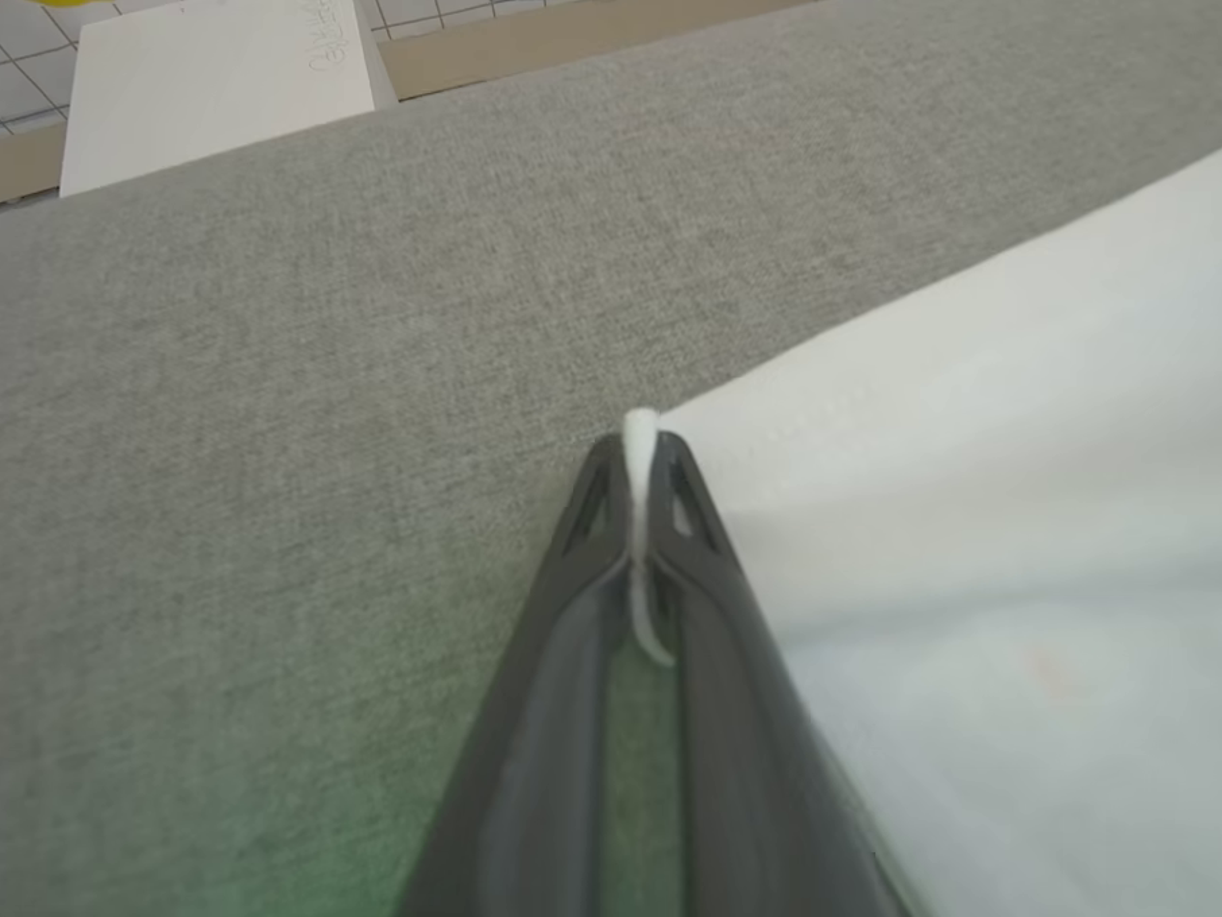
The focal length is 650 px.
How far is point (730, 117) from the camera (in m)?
0.12
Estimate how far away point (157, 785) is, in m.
0.08
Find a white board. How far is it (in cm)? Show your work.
Pixel: (212, 68)
Edges: (70, 112), (369, 29)
Size in pixels = √((369 − 70)² + (112 − 29)²) = 310 px
Physical size ≈ 22.3 cm
Depth = focal length × physical size ÷ size in pixels = 650 × 22.3 ÷ 310 = 46.8 cm
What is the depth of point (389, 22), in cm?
57.6
